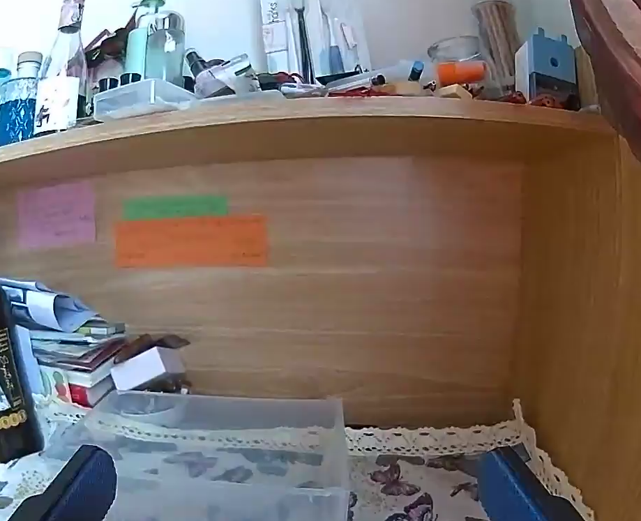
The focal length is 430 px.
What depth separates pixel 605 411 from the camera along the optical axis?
27.7cm

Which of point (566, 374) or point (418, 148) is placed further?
point (418, 148)

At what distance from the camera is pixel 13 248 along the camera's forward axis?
538 mm

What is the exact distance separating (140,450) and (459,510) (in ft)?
1.146

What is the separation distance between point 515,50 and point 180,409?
1.790ft

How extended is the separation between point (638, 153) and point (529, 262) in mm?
299

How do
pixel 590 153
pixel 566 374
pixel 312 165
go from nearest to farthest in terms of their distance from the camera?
pixel 590 153 < pixel 566 374 < pixel 312 165

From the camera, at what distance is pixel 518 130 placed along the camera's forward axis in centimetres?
30.9

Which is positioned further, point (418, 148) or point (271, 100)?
point (418, 148)

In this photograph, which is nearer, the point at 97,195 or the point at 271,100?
the point at 271,100

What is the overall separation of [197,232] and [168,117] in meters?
0.244

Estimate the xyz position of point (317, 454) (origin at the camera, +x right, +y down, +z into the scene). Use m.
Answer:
(-0.002, 0.211, 0.439)

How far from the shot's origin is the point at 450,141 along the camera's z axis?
39.2cm

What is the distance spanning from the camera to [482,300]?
508 mm

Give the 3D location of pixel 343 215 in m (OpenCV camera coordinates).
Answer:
(0.027, -0.054, 0.511)

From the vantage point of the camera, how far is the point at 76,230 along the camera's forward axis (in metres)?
0.530

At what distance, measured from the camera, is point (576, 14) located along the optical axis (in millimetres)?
174

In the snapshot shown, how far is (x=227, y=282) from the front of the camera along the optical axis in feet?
1.732

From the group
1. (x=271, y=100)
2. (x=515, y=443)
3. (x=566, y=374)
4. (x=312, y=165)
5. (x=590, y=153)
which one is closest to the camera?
(x=271, y=100)

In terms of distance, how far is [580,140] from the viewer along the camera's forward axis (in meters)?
0.312

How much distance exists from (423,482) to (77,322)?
0.459 m

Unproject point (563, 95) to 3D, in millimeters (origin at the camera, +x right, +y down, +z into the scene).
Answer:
(219, -158, 329)

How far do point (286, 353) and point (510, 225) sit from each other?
324mm
